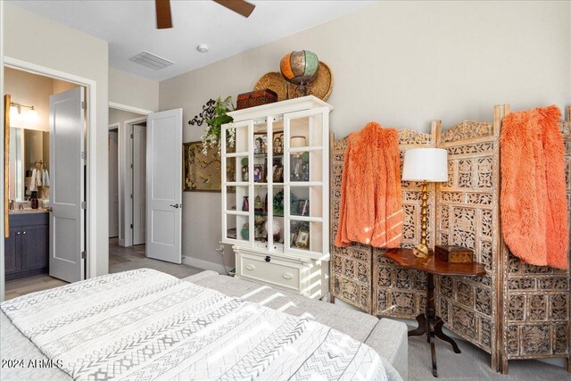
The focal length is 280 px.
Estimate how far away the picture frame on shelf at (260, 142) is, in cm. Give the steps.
Opposite edges: (260, 133), (260, 153)
Real span ≈ 20.8 cm
Apparent span = 153 − 133 = 20 px
Distance = focal length × real span / apparent span = 280 × 20.8 / 20 = 291.2 cm
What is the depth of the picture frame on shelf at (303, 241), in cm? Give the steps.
Opposite edges: (302, 230), (302, 249)
Real span ≈ 17.3 cm
Apparent span = 249 − 230 = 19 px
Distance = focal length × real span / apparent span = 280 × 17.3 / 19 = 254.9 cm
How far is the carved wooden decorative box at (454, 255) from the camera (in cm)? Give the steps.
Opposite edges: (434, 253), (473, 255)
Real span ≈ 27.1 cm
Apparent span = √((473 − 434)² + (255 − 253)²) = 39 px
Distance = focal length × real span / apparent span = 280 × 27.1 / 39 = 194.6 cm
